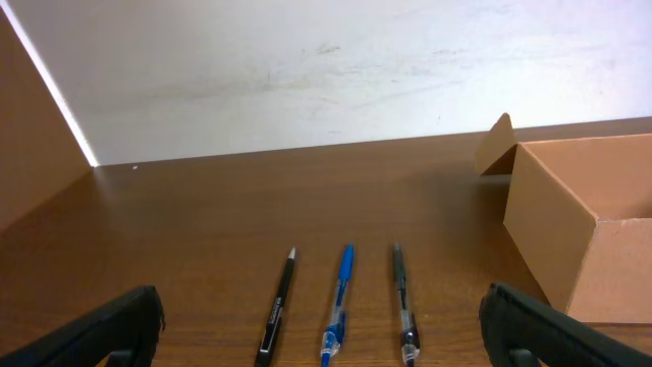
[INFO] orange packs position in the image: No orange packs in view
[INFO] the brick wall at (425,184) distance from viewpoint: Can't see any brick wall
